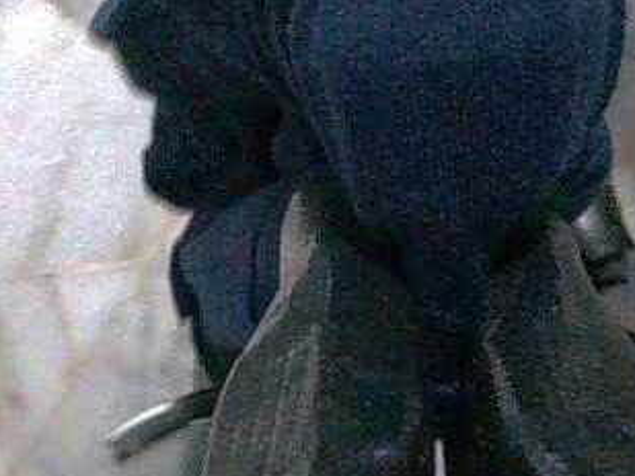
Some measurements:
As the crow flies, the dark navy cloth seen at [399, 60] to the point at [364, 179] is 1.1 centimetres.
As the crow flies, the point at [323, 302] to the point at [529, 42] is 2.7 centimetres.
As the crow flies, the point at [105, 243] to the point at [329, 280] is 60.0 centimetres.
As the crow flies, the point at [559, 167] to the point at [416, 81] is 1.5 centimetres.
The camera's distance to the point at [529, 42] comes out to 6.6 centimetres.
